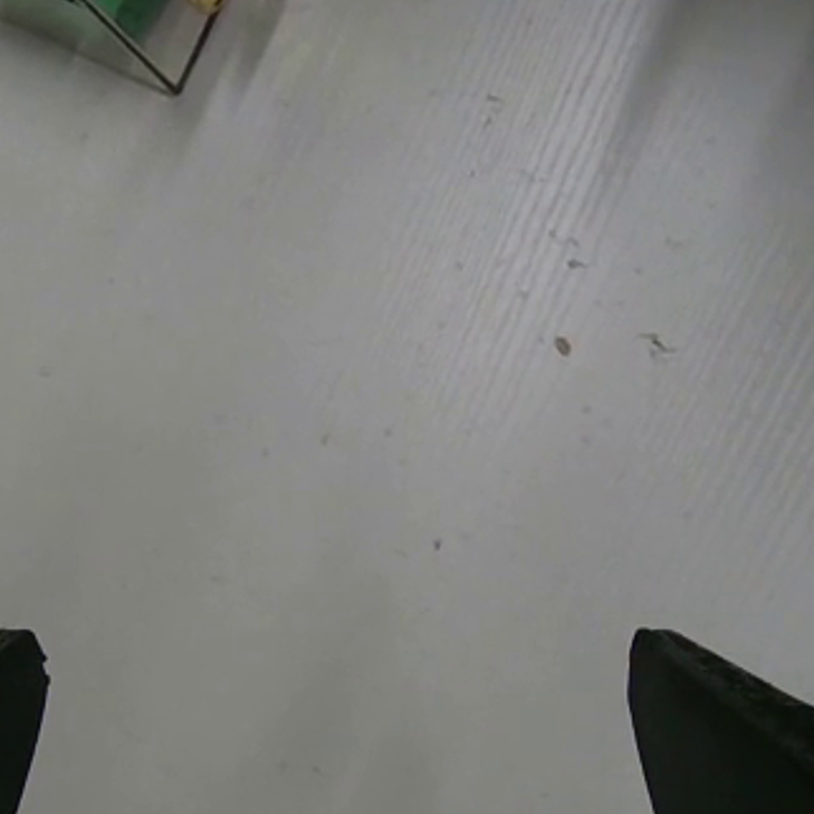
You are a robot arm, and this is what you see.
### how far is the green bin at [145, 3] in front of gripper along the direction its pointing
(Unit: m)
~0.229 m.

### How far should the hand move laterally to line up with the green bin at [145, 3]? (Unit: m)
Left: 0.059 m.

